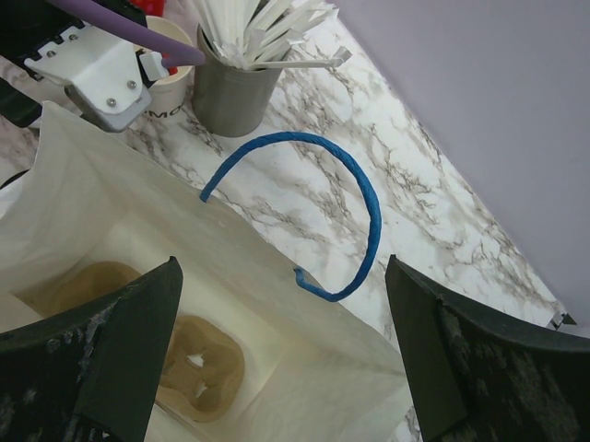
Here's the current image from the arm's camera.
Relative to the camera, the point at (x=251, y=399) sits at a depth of 0.453m.
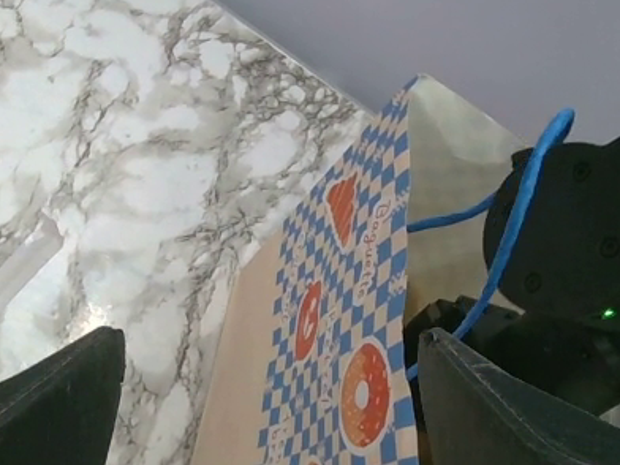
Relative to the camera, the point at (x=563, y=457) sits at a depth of 0.072m.
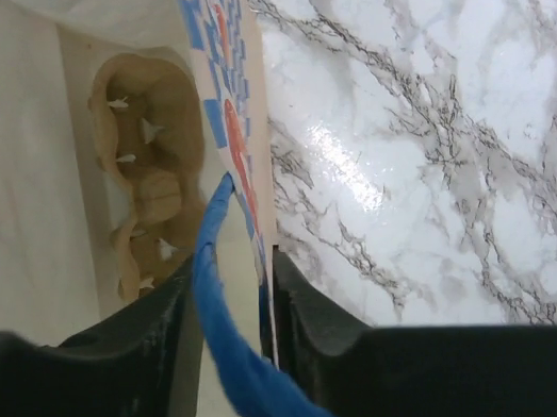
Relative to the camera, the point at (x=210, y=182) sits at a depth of 0.379m.
